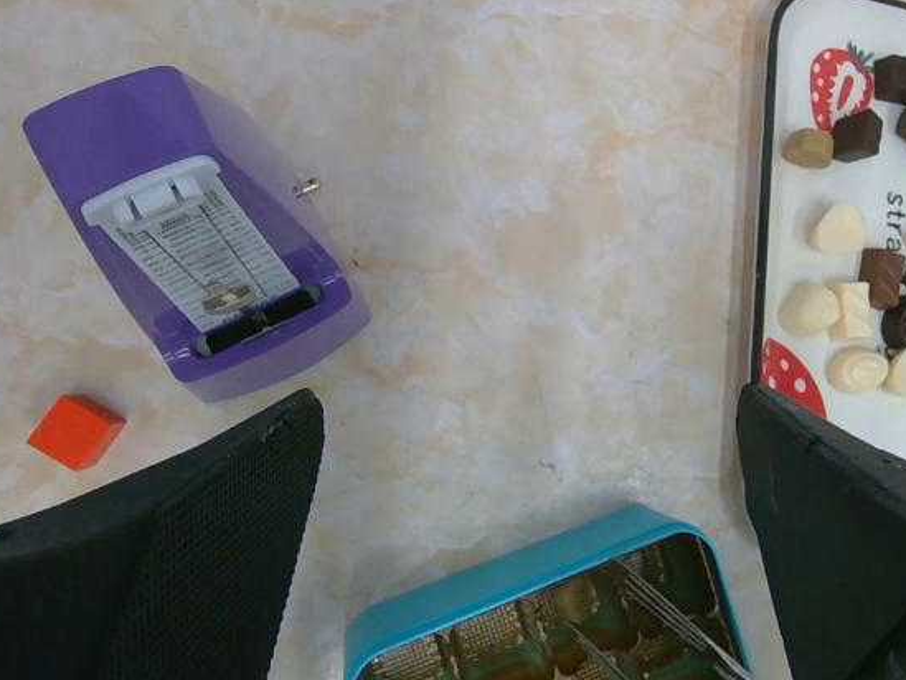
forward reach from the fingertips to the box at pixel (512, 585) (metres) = 0.03
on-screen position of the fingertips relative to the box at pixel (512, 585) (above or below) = above
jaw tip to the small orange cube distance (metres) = 0.26
